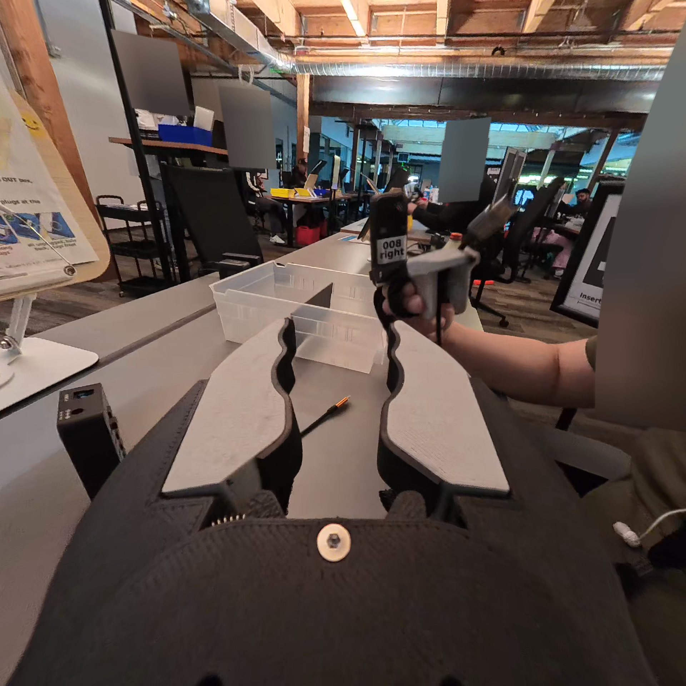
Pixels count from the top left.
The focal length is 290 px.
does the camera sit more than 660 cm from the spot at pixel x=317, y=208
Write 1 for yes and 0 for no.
0
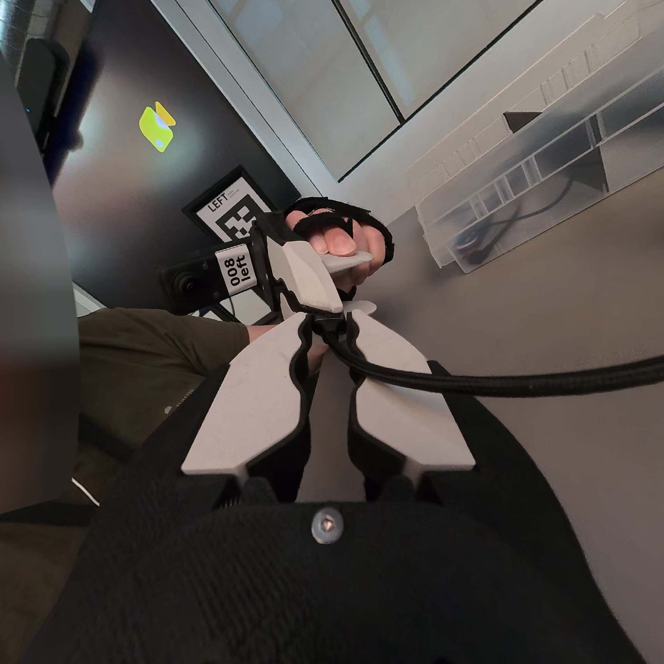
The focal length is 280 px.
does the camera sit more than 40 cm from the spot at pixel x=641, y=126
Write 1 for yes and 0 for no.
0
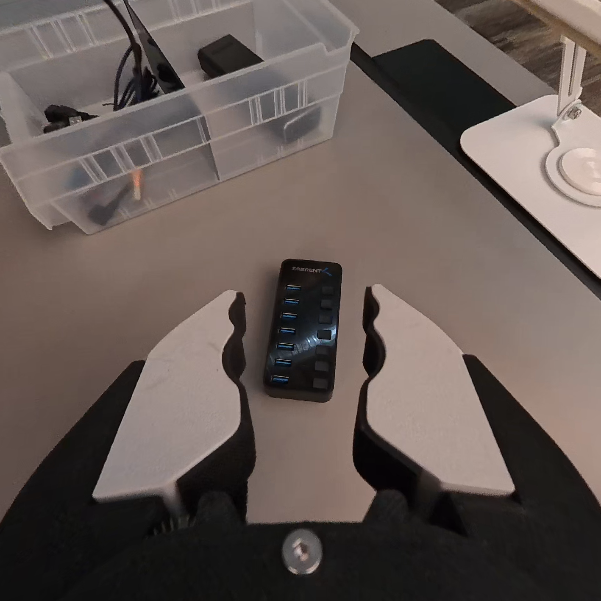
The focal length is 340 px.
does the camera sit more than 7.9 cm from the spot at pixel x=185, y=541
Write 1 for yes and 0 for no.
0
